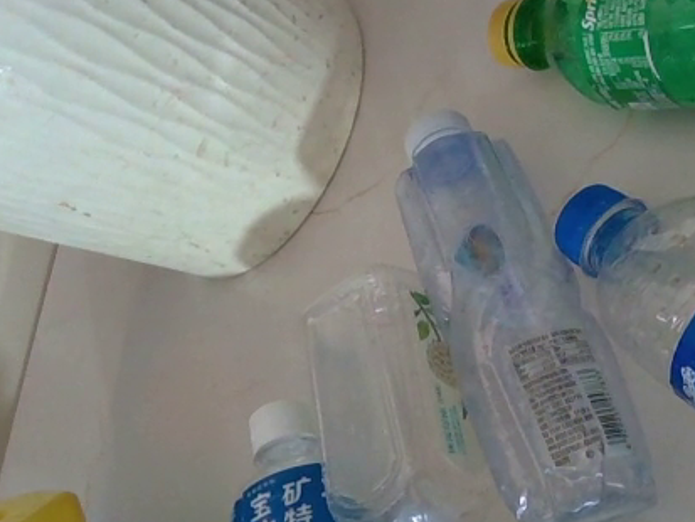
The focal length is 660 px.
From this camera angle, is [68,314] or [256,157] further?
[68,314]

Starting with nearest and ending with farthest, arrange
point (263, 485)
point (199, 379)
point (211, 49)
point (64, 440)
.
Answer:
point (263, 485) → point (211, 49) → point (199, 379) → point (64, 440)

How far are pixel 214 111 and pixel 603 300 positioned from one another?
218 mm

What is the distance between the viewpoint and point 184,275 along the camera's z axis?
50.6 cm

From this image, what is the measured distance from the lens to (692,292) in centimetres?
17.6

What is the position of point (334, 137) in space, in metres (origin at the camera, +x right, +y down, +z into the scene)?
(-0.007, -0.072, 0.395)

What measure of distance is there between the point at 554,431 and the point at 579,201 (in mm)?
83

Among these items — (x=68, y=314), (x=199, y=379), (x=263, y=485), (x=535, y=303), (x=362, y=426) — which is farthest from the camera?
(x=68, y=314)

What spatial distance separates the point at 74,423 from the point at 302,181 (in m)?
0.329

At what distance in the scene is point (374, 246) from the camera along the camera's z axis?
362 millimetres

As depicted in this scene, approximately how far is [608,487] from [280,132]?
0.255 metres

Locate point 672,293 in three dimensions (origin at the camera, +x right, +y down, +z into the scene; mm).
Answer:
(93, 9, 182)

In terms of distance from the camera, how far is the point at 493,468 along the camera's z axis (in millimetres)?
217

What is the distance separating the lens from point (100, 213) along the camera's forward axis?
35.4 cm

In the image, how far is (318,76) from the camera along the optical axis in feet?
1.251

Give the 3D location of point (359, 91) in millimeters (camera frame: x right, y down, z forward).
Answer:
(8, -102, 406)

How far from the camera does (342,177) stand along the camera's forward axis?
0.400 metres

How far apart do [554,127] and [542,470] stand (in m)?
0.162

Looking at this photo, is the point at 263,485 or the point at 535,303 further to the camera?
the point at 263,485

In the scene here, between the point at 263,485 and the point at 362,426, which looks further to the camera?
the point at 263,485

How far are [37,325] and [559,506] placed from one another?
0.633 m

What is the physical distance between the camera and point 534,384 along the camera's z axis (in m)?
0.207

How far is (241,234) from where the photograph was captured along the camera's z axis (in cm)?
40.2
